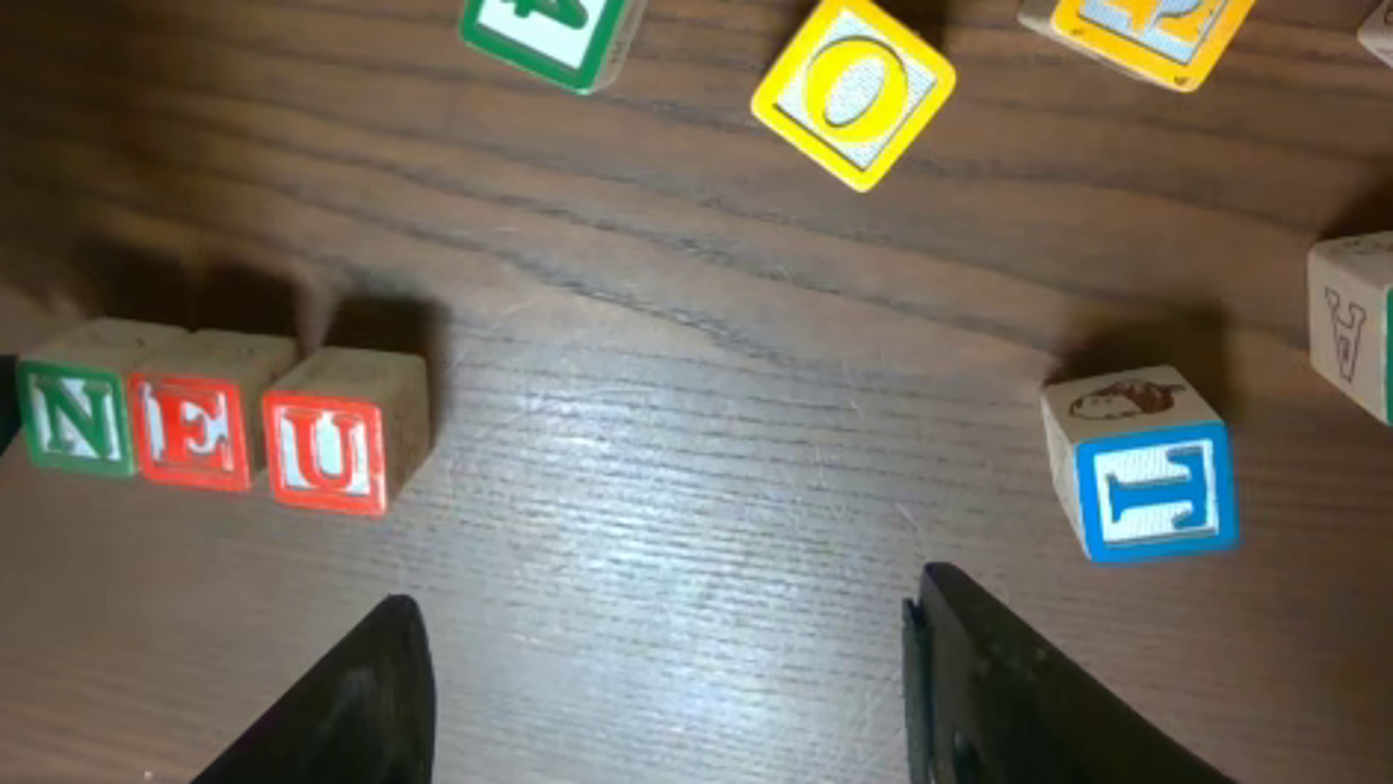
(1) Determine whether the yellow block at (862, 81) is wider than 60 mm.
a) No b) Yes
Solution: a
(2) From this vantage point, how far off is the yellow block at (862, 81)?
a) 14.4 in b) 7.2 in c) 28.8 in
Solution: b
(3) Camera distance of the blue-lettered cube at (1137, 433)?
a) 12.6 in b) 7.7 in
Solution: b
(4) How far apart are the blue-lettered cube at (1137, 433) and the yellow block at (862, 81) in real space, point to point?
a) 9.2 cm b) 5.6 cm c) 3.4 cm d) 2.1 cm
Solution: a
